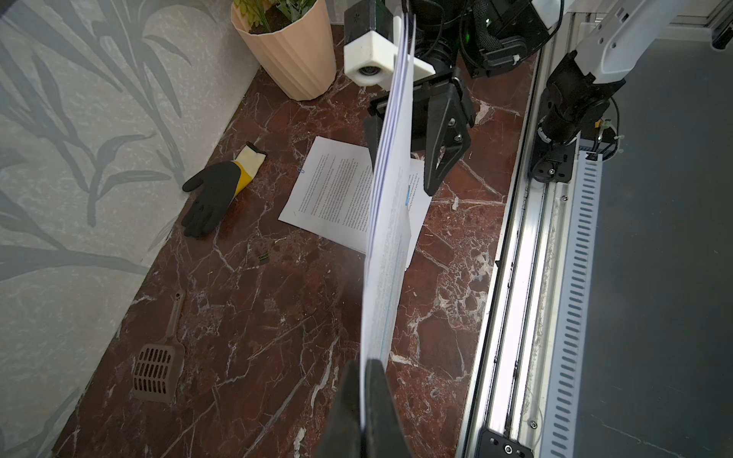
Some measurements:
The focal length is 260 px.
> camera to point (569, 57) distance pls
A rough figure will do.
I'd estimate 387 millimetres.
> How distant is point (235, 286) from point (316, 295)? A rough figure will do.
~182 millimetres
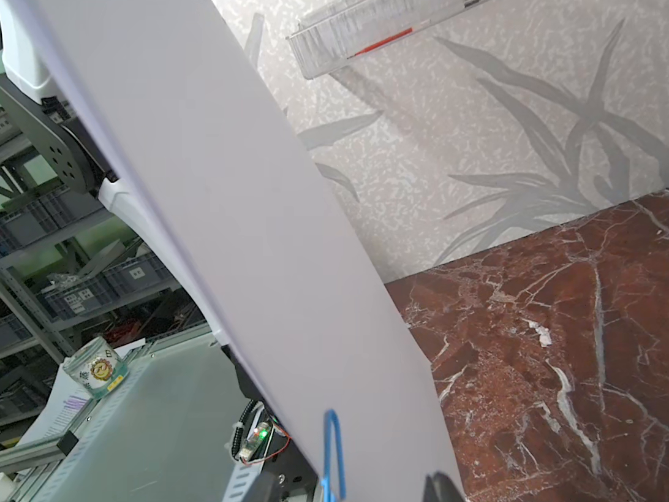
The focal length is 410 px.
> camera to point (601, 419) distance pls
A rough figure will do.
I'd estimate 350 millimetres.
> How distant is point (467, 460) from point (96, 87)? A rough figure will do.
~400 millimetres
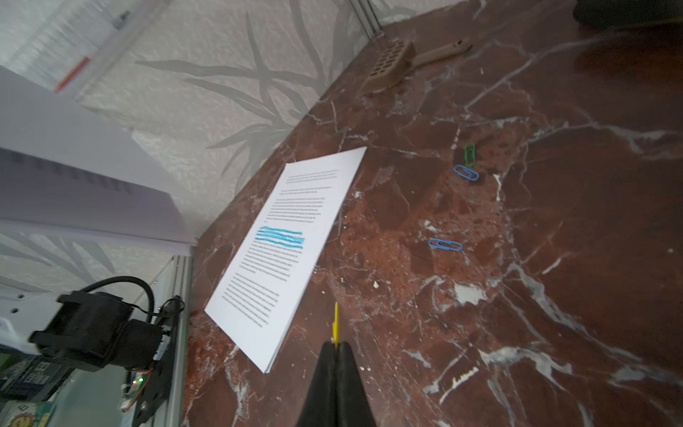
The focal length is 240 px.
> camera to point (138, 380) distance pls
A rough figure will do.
I'd estimate 386 millimetres.
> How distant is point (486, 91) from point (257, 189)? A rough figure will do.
~451 millimetres
